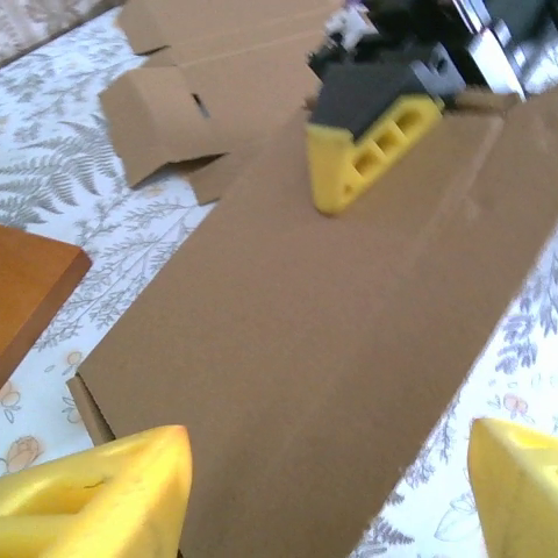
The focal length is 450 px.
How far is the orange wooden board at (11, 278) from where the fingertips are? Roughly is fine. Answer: 282 millimeters
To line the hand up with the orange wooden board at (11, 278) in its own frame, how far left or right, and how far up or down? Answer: 202 millimeters left / 53 millimeters down
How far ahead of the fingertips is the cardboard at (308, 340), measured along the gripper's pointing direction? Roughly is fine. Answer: 69 millimeters
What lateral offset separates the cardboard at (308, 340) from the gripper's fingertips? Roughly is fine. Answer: 7 millimeters left
